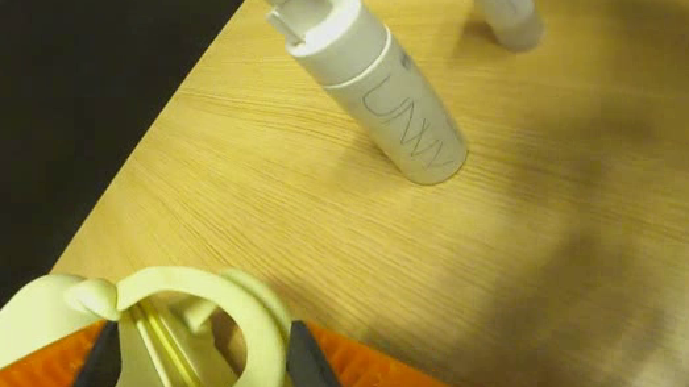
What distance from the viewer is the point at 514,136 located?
0.849ft

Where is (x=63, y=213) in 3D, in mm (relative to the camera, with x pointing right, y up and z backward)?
(-429, -45, -549)

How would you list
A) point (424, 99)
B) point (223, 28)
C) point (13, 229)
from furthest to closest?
point (223, 28), point (13, 229), point (424, 99)

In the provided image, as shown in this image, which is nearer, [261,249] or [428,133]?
[428,133]

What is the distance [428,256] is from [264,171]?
201mm

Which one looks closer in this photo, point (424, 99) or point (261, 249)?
point (424, 99)

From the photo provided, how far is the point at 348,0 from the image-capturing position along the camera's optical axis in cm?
17.8

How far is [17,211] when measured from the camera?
1.595 ft

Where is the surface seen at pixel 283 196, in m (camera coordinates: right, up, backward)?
(-0.052, -0.003, -0.362)

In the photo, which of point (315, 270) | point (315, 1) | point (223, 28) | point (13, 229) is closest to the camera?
point (315, 1)

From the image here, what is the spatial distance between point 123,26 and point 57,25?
0.103 meters

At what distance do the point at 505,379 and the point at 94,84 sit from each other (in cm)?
62.5

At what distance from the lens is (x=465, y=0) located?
0.341 m

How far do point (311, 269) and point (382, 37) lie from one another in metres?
0.188

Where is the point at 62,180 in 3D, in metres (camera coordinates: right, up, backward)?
(-0.418, 0.016, -0.530)

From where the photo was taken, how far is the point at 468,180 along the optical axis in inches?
10.48

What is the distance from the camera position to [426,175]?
0.882 feet

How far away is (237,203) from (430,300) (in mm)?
229

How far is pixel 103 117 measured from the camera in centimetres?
54.6

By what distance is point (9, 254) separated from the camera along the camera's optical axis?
49.7 cm

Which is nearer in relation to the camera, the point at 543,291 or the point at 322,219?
the point at 543,291

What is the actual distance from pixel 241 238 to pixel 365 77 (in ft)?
0.751

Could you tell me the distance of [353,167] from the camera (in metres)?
0.331
